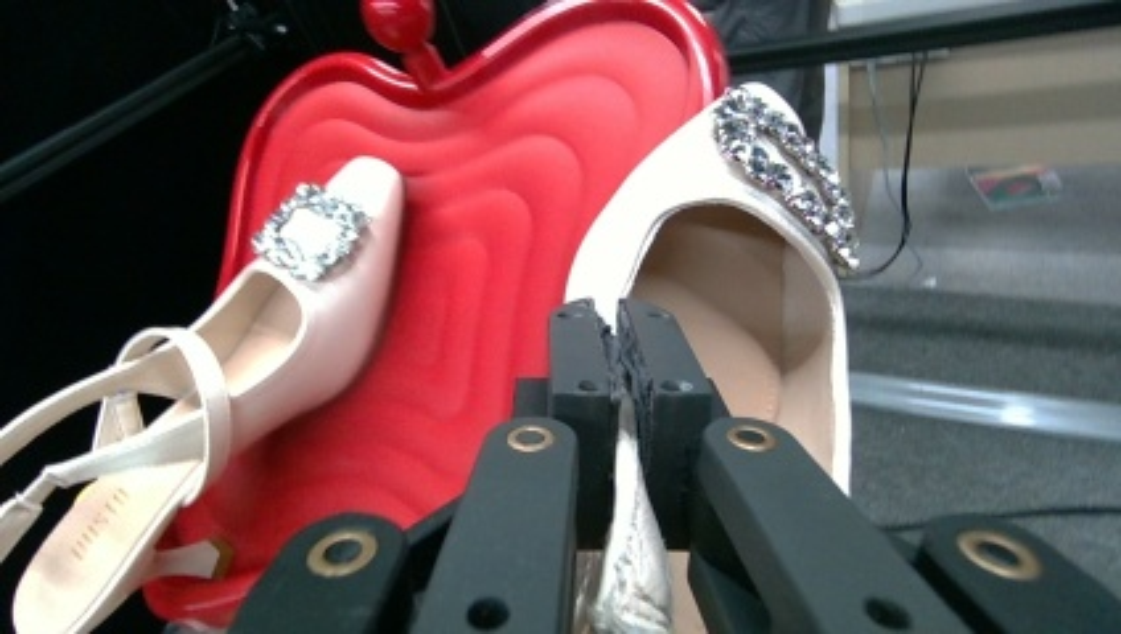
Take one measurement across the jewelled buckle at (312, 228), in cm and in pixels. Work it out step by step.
Actual span ≈ 3.7 cm
Opposite edges: (288, 270), (331, 197)
Span in pixels = sqrt((331 - 288)^2 + (270 - 197)^2) = 85 px
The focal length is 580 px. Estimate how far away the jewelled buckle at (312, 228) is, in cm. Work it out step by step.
Depth = focal length * actual span / span in pixels = 580 * 3.7 / 85 = 25.2 cm
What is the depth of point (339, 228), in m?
0.24
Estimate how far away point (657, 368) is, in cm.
8.5
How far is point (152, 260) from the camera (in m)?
1.06
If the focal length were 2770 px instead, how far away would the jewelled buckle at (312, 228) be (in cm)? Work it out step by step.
Depth = focal length * actual span / span in pixels = 2770 * 3.7 / 85 = 120.6 cm
